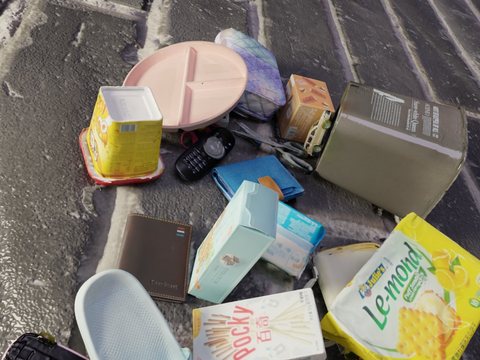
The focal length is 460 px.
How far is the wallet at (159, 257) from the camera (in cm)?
63.0
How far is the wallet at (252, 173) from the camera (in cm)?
78.1
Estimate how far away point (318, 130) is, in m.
0.848
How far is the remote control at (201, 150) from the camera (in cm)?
78.2
